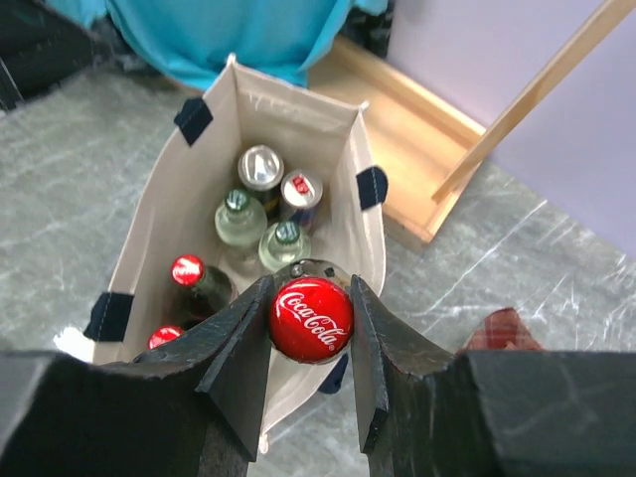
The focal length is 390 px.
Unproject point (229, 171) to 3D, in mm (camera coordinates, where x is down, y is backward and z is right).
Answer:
(-80, -483, -120)

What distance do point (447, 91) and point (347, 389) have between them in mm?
699

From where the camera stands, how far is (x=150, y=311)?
349 millimetres

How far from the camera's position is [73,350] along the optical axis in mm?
513

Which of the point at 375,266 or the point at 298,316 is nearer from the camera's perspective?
the point at 298,316

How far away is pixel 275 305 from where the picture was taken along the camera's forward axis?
0.368ft

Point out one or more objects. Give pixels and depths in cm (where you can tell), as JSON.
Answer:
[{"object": "cap", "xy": [310, 321]}, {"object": "navy handle", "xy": [371, 186], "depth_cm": 35.8}]

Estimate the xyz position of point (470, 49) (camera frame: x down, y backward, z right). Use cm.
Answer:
(-27.5, -56.9, 21.3)

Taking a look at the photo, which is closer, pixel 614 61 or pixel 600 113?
pixel 614 61

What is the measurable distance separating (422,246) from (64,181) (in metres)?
0.549

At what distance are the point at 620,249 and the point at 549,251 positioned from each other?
0.458 ft

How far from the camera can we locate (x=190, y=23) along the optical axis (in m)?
0.534

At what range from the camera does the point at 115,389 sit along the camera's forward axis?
0.104 ft

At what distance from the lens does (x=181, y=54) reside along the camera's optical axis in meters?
0.594

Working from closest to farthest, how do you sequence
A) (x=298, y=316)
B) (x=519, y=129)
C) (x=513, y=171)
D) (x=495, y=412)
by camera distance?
(x=495, y=412), (x=298, y=316), (x=519, y=129), (x=513, y=171)

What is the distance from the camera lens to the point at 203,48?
0.574 meters

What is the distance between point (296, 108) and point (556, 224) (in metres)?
0.520

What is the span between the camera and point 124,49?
1.756 feet
